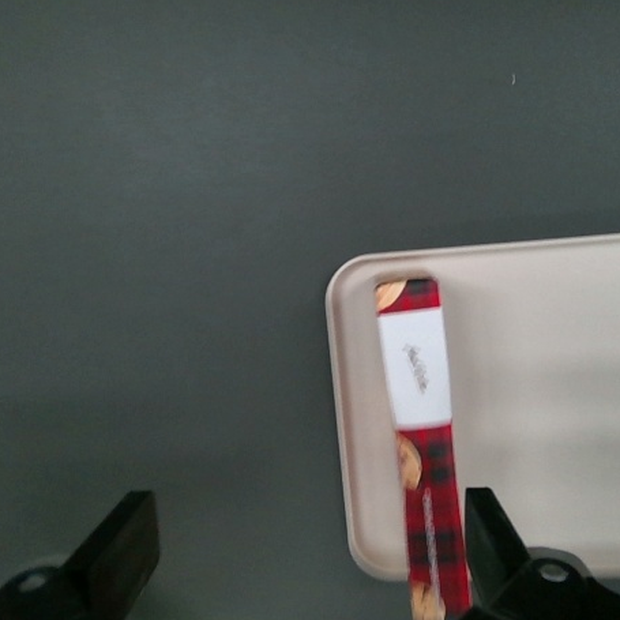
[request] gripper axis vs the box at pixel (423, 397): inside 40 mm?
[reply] no
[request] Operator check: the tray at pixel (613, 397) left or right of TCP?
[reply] right
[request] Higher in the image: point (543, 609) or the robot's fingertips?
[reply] the robot's fingertips
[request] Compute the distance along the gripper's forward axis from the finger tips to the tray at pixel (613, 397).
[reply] about 199 mm
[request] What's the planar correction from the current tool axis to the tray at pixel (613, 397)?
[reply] 200 mm to the right and 34 mm down
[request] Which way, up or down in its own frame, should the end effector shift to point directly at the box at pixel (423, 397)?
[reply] down
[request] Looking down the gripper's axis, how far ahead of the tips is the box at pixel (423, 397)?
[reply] about 167 mm
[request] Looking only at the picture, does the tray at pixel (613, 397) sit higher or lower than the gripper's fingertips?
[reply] higher
